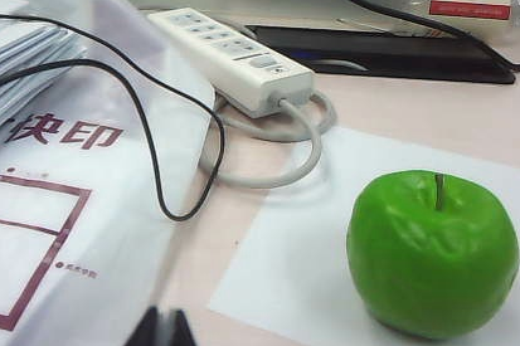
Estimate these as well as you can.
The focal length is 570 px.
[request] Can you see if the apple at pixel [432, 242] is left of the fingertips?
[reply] no
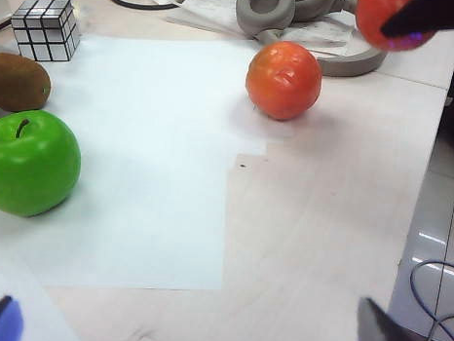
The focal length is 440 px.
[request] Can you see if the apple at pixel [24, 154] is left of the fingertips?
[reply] yes
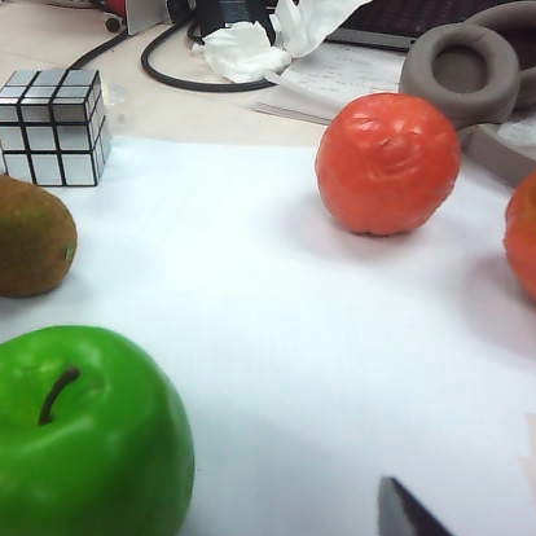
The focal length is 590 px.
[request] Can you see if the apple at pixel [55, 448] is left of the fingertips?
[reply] yes
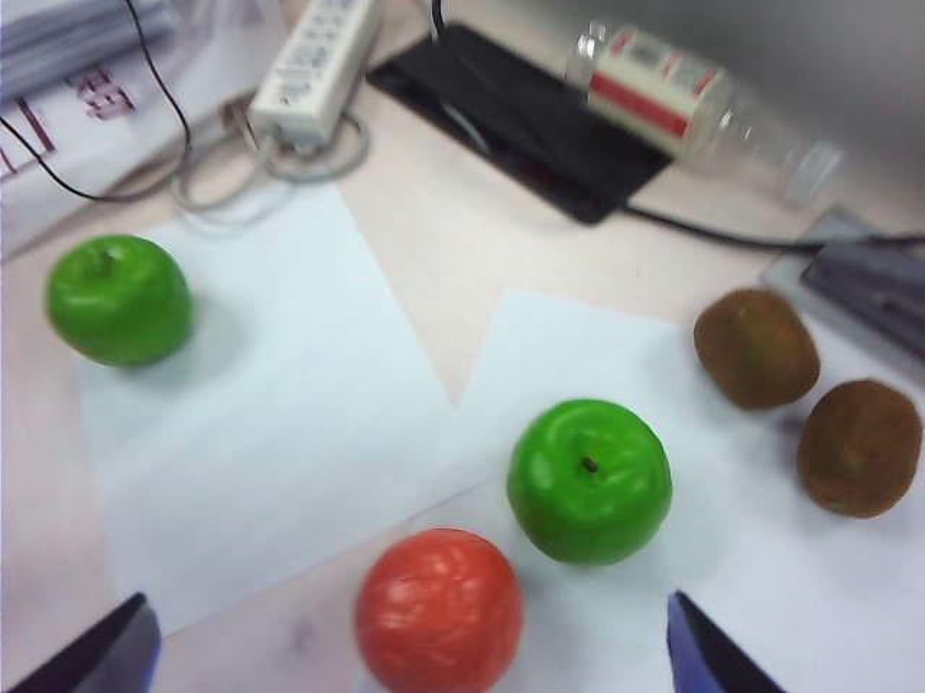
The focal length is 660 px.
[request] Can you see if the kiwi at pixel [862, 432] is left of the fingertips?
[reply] no
